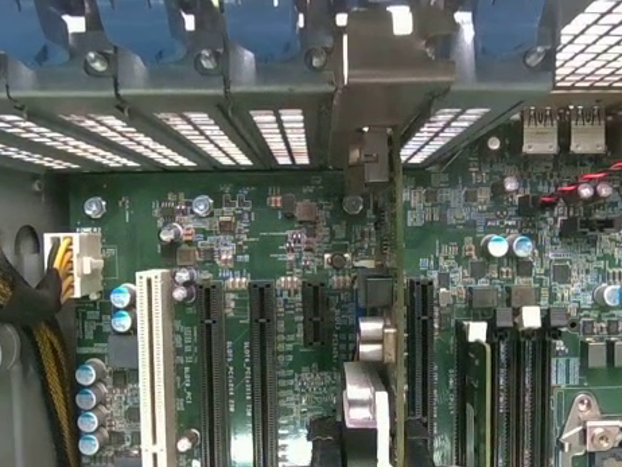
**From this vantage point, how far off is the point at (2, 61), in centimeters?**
Its depth is about 10.2 cm.

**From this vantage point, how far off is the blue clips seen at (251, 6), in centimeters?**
Its depth is about 8.8 cm.

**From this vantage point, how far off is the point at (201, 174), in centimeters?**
Its depth is about 21.1 cm.

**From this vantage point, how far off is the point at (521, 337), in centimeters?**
Its depth is about 20.1 cm.

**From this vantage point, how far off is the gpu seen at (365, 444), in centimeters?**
Its depth is about 12.2 cm.

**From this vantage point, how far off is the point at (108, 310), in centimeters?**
Its depth is about 21.1 cm.

